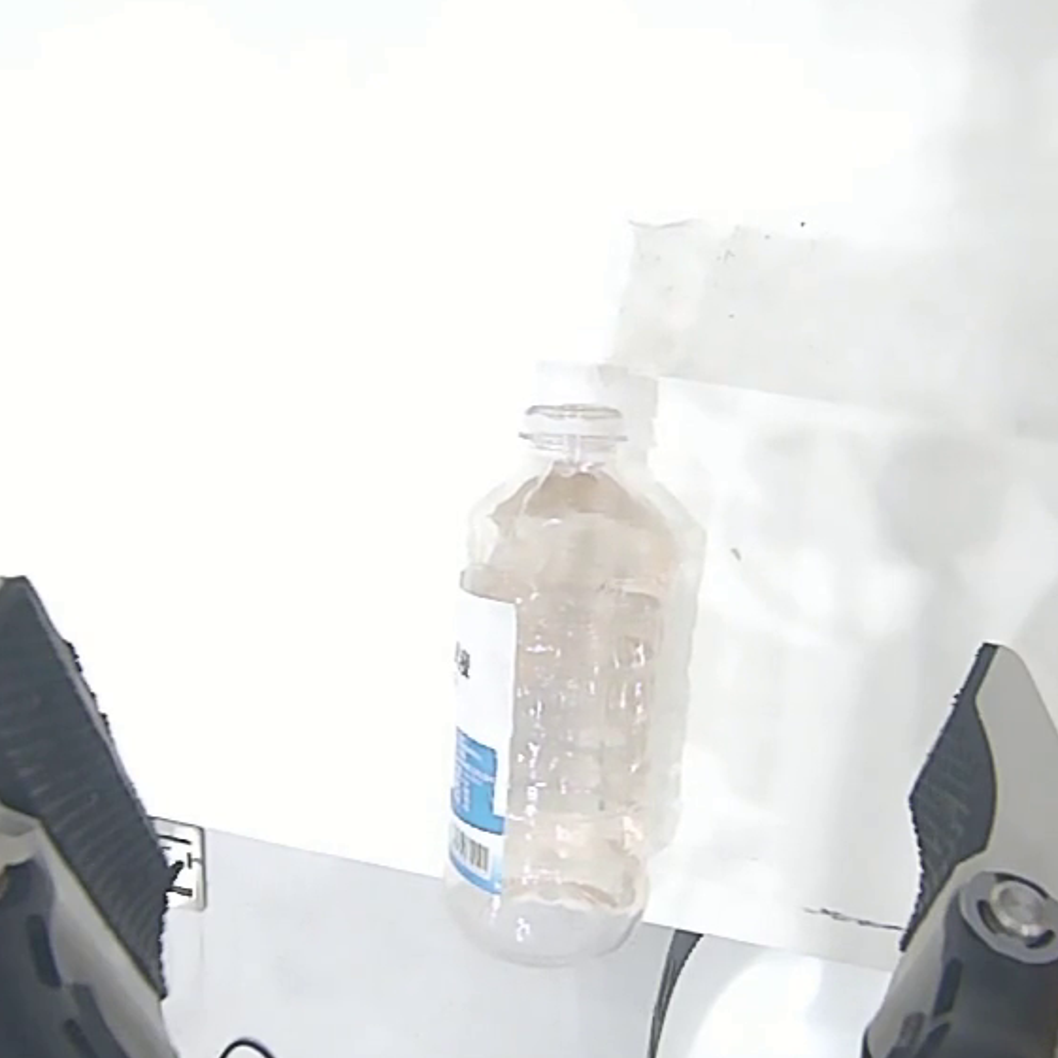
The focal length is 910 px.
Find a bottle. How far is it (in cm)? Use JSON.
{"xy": [566, 700], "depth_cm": 23.4}
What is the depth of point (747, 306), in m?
0.274
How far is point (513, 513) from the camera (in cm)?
23.5
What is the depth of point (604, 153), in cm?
27.3
